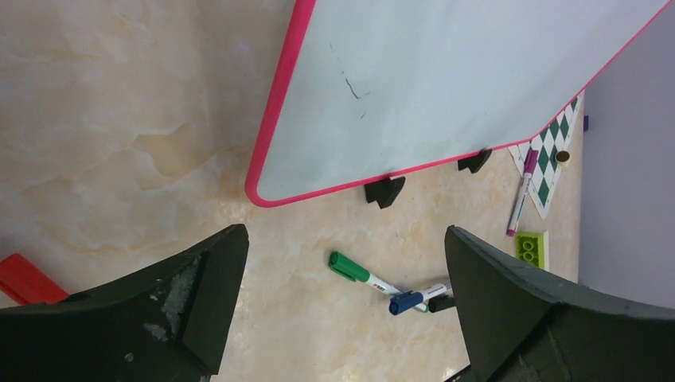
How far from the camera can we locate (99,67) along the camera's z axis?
0.17 m

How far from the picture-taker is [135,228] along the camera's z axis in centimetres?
18.3

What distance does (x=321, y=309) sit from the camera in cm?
26.8

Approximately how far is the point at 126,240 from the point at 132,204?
0.063ft

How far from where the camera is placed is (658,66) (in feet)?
2.15

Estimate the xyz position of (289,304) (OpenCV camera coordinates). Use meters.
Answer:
(-0.039, 0.082, 0.249)

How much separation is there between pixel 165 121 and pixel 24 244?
0.09 metres

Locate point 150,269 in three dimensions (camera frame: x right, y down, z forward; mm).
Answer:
(-53, 22, 95)

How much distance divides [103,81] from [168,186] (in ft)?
0.20

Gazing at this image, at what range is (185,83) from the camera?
19.7 cm

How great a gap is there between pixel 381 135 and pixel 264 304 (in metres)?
0.14

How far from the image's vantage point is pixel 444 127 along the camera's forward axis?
0.883 feet

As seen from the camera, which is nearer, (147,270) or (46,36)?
(147,270)

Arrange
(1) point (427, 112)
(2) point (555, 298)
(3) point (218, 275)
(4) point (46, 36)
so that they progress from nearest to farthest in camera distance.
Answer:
(2) point (555, 298), (3) point (218, 275), (4) point (46, 36), (1) point (427, 112)

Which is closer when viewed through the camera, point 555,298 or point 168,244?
point 555,298

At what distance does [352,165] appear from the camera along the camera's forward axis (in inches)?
9.15

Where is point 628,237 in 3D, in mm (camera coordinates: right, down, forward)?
(585, 95, 697)

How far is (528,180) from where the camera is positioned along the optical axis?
49.9 centimetres

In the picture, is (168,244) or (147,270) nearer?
(147,270)

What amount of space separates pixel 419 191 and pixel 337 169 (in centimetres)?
14.4

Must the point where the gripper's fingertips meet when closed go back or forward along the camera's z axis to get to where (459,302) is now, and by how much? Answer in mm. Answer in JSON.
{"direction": "back", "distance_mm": 25}

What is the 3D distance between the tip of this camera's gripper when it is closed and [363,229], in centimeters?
14.8

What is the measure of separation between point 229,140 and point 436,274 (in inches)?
10.26

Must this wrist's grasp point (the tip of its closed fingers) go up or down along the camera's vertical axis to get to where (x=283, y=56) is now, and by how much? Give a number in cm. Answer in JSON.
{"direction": "up", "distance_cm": 7.3}

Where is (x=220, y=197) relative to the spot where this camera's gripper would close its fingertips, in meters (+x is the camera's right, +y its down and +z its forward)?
(-0.076, -0.015, 0.063)

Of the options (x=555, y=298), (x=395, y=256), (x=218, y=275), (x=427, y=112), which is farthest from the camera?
(x=395, y=256)

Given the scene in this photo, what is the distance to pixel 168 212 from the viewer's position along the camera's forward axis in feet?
0.63
